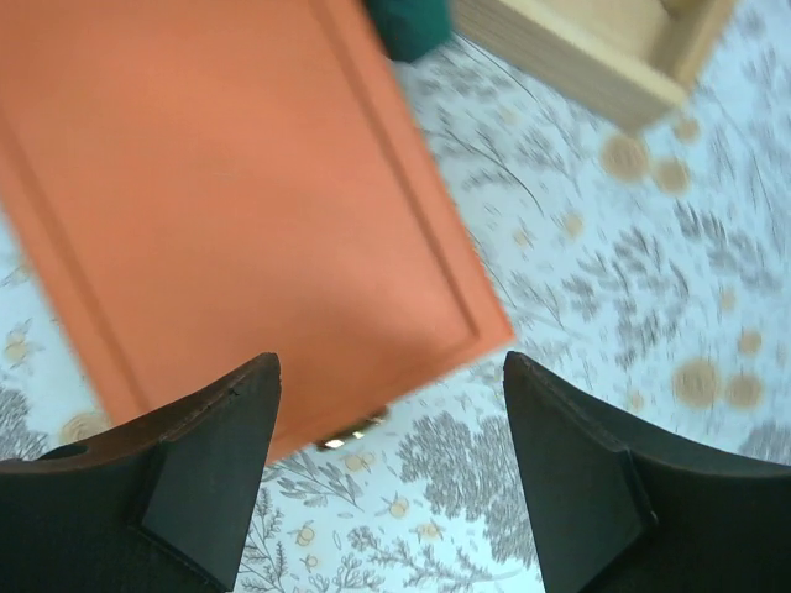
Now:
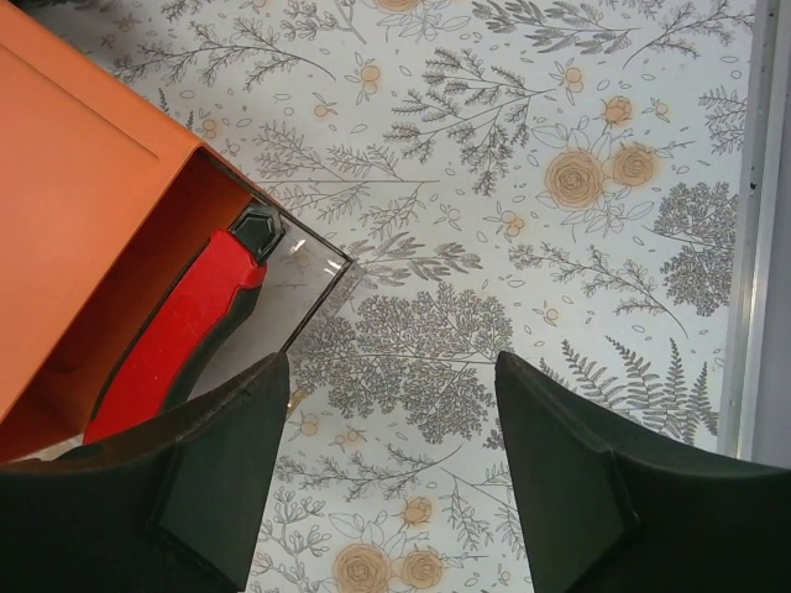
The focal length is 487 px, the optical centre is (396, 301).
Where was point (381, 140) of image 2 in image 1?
[559, 285]
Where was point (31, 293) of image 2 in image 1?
[338, 399]
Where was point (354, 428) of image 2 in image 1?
[436, 523]
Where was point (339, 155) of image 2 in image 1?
[519, 282]
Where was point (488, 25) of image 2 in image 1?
[681, 227]
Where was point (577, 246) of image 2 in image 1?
hidden
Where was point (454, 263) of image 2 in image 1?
hidden
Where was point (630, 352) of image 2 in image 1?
hidden
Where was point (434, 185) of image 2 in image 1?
[586, 343]
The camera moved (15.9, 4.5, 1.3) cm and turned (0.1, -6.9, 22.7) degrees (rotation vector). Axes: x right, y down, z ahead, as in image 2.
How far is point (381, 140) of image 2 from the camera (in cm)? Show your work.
In image 1: (559, 285)
Lens distortion: small
With the camera's turn undone = (559, 285) rotated by (-0.1, 6.9, -22.7) degrees = (606, 209)
Parallax in x = 606 - 381 = 225 px
Pixels from centre = 606 - 396 = 210 px
Depth = (focal length · move right - pixels from centre · move ahead) / parallax = (487 · 15.9 - 210 · 1.3) / 225 = (7743.3 - 273) / 225 = 7470.3 / 225 = 33.2 cm
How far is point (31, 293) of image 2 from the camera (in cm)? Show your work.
In image 1: (338, 399)
Lens distortion: small
With the camera's turn undone = (338, 399) rotated by (-0.1, 6.9, -22.7) degrees = (438, 403)
Parallax in x = 438 - 31 = 407 px
Pixels from centre = 438 - 396 = 42 px
Depth = (focal length · move right - pixels from centre · move ahead) / parallax = (487 · 15.9 - 42 · 1.3) / 407 = (7743.3 - 54.6) / 407 = 7688.7 / 407 = 18.9 cm
